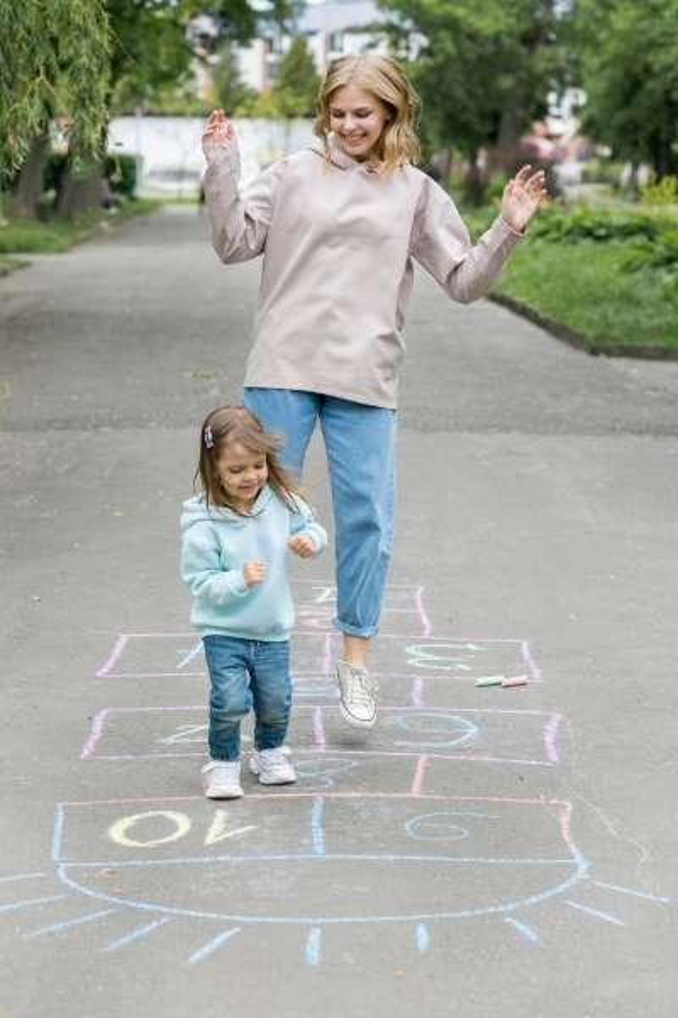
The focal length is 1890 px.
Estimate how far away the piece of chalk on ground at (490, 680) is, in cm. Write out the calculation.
Edge pixels: (475, 681), (509, 680)
Physical span ≈ 11.1 cm
Span in pixels = √((509 - 475)² + (681 - 680)²) = 34 px
Distance from the camera = focal length · physical span / span in pixels = 1890 · 11.1 / 34 = 617.0 cm
